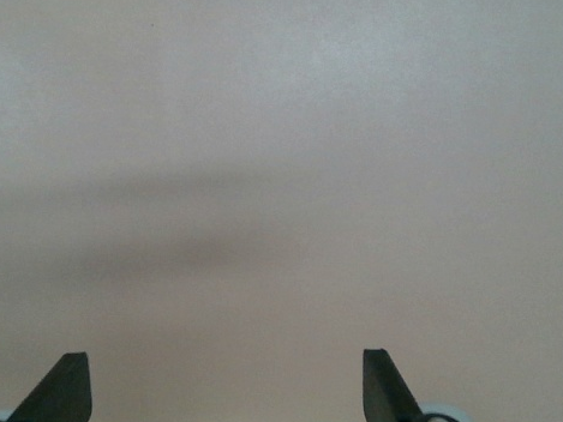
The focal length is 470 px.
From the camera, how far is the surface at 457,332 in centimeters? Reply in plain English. Approximately 68.2 centimeters.
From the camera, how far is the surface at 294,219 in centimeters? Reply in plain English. About 64.2 centimeters.
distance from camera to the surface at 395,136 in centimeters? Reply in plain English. Maybe 61.4 centimeters.
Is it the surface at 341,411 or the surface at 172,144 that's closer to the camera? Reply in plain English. The surface at 172,144, by the look of it.
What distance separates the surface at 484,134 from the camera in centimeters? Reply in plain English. The camera is 61.4 centimeters from the surface at 484,134.
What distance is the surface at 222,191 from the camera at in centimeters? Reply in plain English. 63.1 centimeters.
